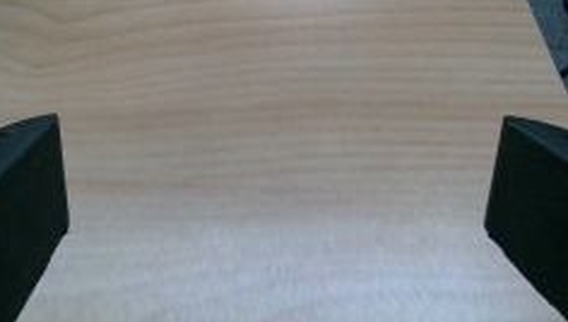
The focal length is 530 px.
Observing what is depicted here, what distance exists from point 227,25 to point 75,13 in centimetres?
6.3

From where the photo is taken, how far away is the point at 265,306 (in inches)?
5.64

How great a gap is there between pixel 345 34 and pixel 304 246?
88 mm

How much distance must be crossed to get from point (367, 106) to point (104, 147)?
0.293 feet

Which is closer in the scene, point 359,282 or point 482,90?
point 359,282

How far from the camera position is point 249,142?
0.563 ft

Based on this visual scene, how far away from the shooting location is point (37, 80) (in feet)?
0.594

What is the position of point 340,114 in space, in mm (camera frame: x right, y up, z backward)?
(19, 16, -180)

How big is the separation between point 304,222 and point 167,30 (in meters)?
0.095

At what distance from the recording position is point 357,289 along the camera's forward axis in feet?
0.484

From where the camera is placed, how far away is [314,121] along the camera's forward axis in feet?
0.583

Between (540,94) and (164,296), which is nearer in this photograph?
(164,296)

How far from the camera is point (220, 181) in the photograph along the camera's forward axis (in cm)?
16.3

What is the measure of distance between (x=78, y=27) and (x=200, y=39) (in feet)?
0.164

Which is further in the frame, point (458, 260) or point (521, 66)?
point (521, 66)

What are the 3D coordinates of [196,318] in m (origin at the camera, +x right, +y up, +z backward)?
(-0.023, -0.041, -0.140)

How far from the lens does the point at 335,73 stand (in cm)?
19.0

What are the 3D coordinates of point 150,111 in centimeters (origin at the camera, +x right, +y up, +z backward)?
(-4.6, 1.7, -17.6)

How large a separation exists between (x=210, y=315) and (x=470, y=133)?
10.1cm

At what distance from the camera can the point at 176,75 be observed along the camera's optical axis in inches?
7.31

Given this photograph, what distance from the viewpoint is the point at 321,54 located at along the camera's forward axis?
0.195m
